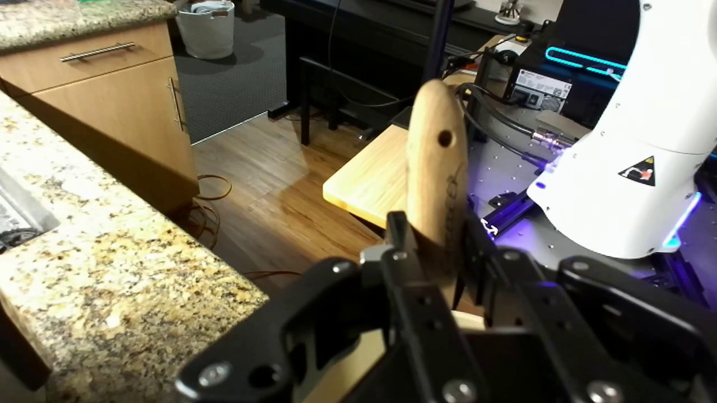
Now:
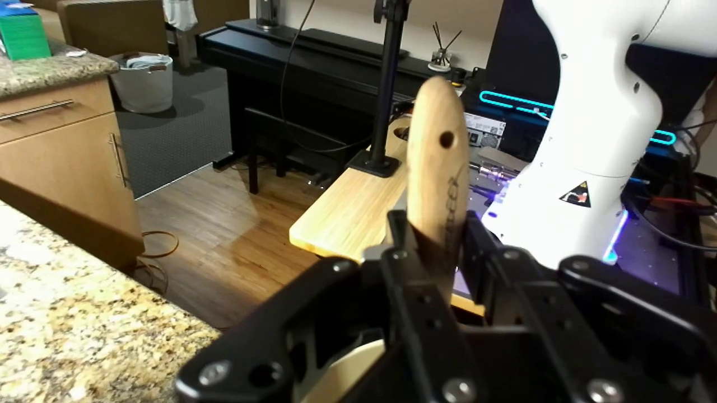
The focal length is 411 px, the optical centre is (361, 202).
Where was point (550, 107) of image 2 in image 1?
[624, 69]
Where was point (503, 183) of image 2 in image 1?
[558, 152]
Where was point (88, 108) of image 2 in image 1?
[149, 51]
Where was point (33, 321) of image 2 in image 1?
[80, 251]
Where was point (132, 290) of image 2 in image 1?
[169, 231]
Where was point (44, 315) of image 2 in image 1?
[89, 247]
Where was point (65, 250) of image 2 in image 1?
[112, 188]
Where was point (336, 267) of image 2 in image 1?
on the gripper
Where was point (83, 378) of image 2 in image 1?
[118, 308]
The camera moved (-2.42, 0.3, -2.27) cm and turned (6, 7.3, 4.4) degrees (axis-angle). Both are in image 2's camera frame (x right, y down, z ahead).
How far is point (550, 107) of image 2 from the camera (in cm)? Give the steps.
Same point in image 1: (624, 69)
Lens distortion: small
Corrected for the turn = (624, 69) rotated by (-6, -7.3, -4.4) degrees = (541, 106)
Parallax in x = 541 − 550 = -9 px, too small to triangulate
Depth ≈ 84.3 cm
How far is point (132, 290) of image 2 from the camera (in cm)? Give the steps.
Same point in image 1: (169, 231)
Lens distortion: small
Corrected for the turn = (169, 231) rotated by (-6, -7.3, -4.4) degrees = (102, 297)
Parallax in x = 102 − 132 = -30 px
Pixels from centre = 102 − 361 = -259 px
Depth = (focal length × move right − pixels from centre × move ahead) / parallax = (411 × (-2.42) − (-259) × (-2.27)) / (-30) = (-994.62 − 587.93) / (-30) = -1582.55 / (-30) = 52.8 cm
